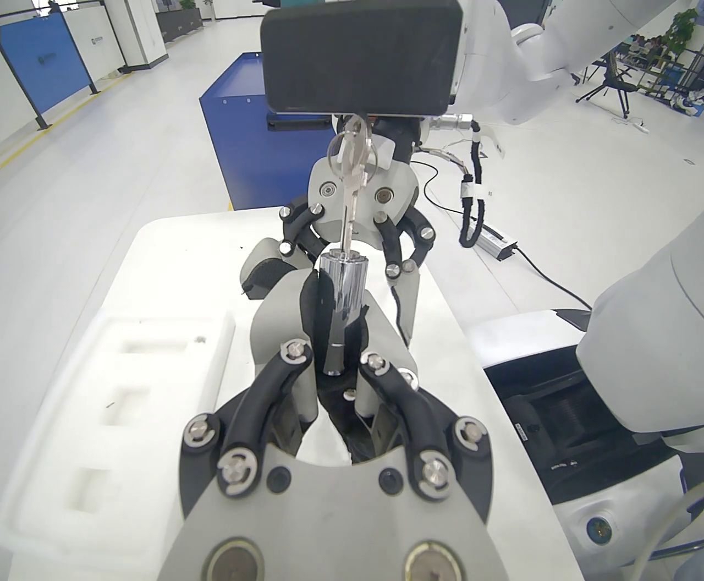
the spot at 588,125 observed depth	292.2 centimeters
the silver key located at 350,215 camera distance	11.1 centimeters
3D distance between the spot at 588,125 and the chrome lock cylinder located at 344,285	463.0 centimeters
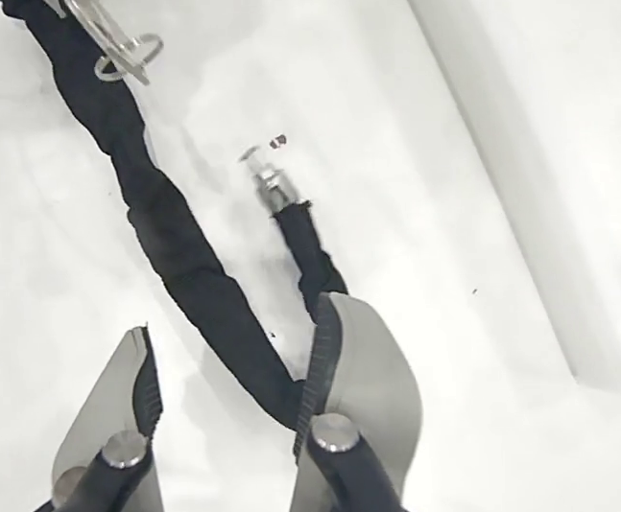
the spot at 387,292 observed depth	25.7 centimeters
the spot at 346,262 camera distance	25.7 centimeters
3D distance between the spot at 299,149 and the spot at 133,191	9.2 centimeters
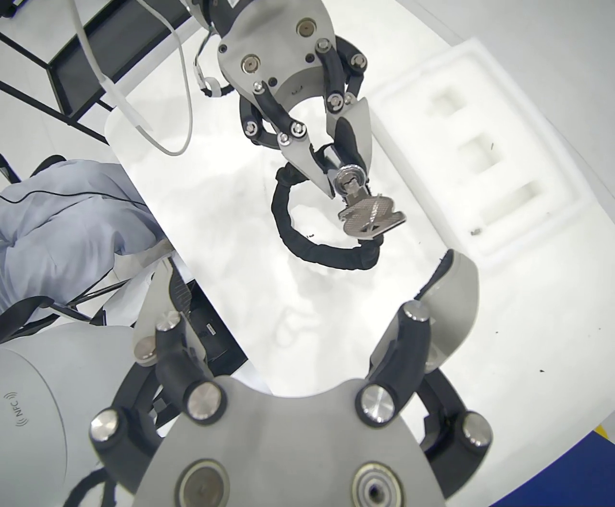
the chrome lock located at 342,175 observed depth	13.1 centimeters
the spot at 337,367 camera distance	35.5 centimeters
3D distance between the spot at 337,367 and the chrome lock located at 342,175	32.6 centimeters
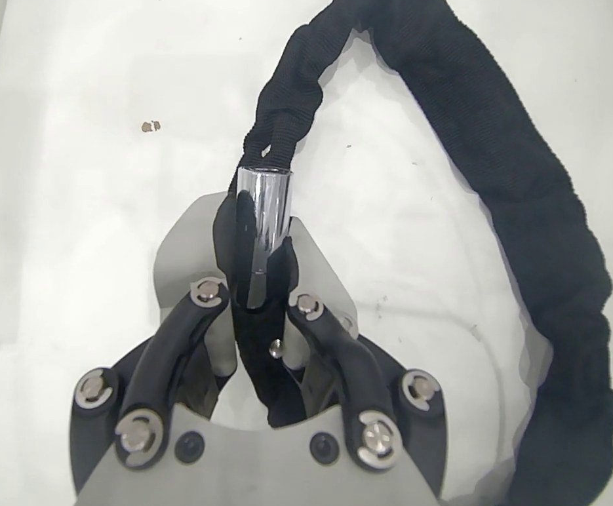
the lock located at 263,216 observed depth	10.2 centimeters
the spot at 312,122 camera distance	14.4 centimeters
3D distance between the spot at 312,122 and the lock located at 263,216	6.7 centimeters
